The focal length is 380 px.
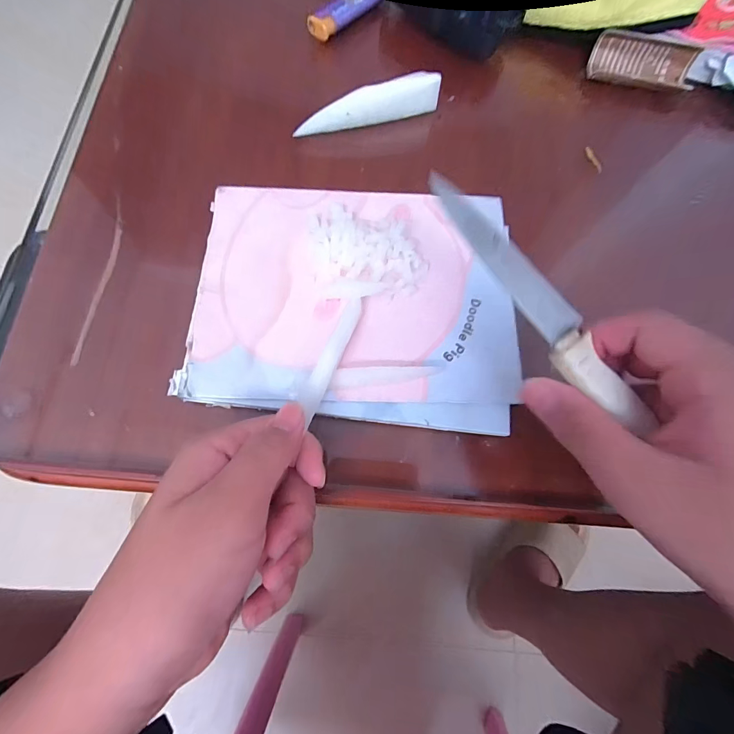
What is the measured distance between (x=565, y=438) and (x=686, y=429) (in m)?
0.040

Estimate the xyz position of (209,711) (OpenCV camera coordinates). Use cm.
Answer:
(-25.2, 55.4, 60.5)

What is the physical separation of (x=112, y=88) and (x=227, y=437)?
296 mm

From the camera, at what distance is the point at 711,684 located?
14.7 centimetres

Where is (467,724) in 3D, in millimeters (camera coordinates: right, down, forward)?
(167, 592, 624)

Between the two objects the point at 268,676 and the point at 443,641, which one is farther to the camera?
the point at 443,641

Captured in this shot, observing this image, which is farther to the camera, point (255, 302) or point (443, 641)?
point (443, 641)

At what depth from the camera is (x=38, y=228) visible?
25.4 cm

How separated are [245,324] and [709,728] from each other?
0.878ft

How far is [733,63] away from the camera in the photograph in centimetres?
29.4

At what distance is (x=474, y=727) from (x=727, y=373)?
0.763 m

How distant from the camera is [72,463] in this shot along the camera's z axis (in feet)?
0.837

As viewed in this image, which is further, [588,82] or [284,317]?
[588,82]

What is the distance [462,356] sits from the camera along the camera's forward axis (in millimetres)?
225

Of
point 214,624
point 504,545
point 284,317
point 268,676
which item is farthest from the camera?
point 504,545

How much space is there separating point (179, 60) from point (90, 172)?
11.9 cm

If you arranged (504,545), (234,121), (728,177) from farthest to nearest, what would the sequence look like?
(504,545), (728,177), (234,121)

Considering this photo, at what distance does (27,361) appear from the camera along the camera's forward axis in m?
0.226

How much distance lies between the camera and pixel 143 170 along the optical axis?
26.5 centimetres

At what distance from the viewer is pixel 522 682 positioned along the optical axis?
0.605 m

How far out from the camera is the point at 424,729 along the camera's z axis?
64.1cm

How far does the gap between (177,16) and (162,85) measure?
0.268 feet

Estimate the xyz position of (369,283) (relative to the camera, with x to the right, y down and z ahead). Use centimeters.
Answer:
(0.1, -5.1, 23.0)
